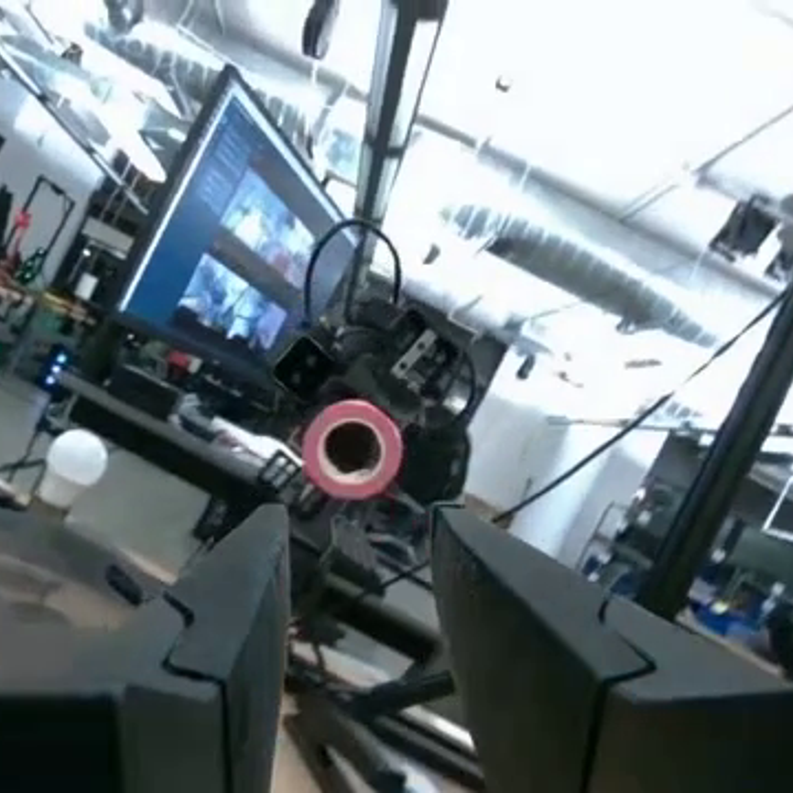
the red tape roll at pixel (355,485) distance from lens ... 46 cm
width of the red tape roll at pixel (355,485) ... 6 cm
